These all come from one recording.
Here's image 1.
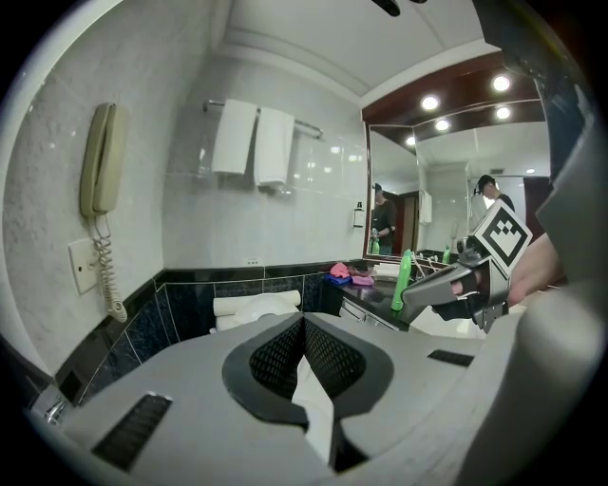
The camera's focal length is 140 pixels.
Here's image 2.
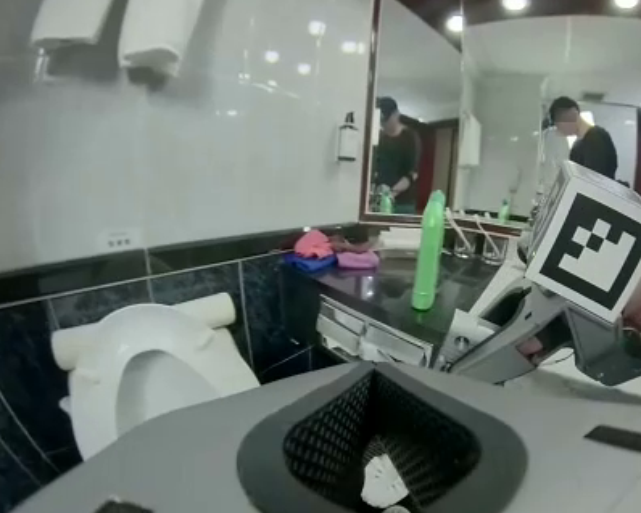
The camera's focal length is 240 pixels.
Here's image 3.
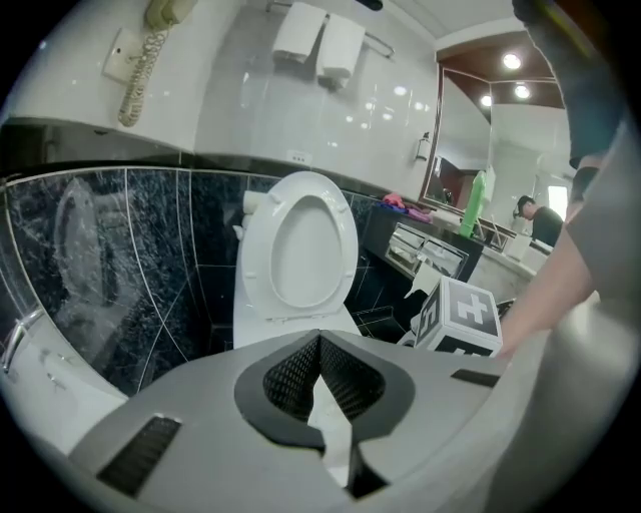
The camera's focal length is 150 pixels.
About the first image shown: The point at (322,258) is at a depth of 83.2 cm.
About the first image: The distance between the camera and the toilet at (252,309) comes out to 44.9 cm.
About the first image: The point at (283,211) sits 68.9 cm from the camera.
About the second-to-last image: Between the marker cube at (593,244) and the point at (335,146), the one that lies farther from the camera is the point at (335,146).
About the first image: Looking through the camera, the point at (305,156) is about 70.7 cm away.
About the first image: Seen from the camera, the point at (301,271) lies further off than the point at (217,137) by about 33.3 cm.
